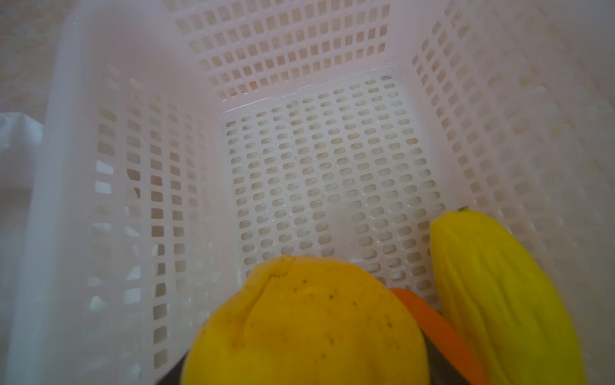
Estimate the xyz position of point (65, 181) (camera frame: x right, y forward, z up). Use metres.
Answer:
(-0.113, 0.099, 0.001)

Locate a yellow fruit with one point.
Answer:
(306, 320)

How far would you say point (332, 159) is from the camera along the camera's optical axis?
7.67 inches

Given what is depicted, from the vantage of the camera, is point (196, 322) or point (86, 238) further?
point (196, 322)

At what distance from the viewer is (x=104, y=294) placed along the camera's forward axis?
10.0 centimetres

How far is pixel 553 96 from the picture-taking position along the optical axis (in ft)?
0.351

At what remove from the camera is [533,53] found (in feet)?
0.367

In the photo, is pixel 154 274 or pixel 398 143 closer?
pixel 154 274

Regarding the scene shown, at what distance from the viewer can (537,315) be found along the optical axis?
105mm

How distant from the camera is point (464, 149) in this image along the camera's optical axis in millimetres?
160

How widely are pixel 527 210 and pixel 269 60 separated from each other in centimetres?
21.3

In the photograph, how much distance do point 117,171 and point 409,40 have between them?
23.3 centimetres

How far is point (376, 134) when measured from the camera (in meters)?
0.197

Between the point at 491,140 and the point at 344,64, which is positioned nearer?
the point at 491,140

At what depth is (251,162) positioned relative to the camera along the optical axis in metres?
0.202

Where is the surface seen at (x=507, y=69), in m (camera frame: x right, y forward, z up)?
(0.116, 0.126, 0.062)

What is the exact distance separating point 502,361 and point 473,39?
0.570 feet

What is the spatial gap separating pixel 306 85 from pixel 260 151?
78 millimetres
